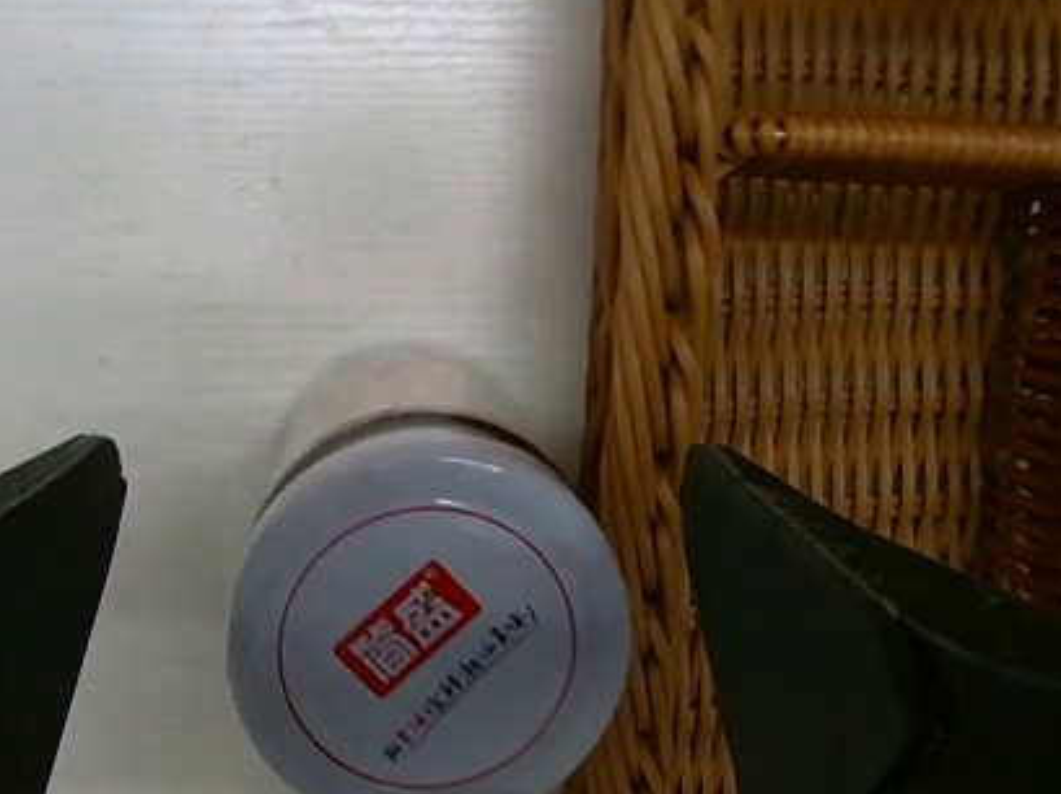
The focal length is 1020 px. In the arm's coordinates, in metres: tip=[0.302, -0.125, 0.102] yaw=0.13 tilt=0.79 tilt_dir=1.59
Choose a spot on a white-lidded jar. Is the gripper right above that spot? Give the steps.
White-lidded jar: at (429, 616)
Going straight down, the gripper lands at: (395, 464)
Offset right in the picture ≈ 0.004 m
Offset up in the picture ≈ -0.023 m
Picture right, in the arm's axes = (cos(yaw), sin(yaw)) = (cos(0.13), sin(0.13)) = (0.992, 0.130)
Picture up, in the arm's axes = (-sin(yaw), cos(yaw)) = (-0.130, 0.992)
Move = offset right × picture right + offset up × picture up = 0.004 × (0.992, 0.130) + (-0.023) × (-0.130, 0.992) = (0.007, -0.022) m
Target = tip + move = (0.302, -0.125) + (0.007, -0.022) = (0.309, -0.147) m
Length of the move = √(0.007² + (-0.022)²) = 0.023 m
Lined up (within 0.02 m)? 0.023 ≥ 0.02, so no
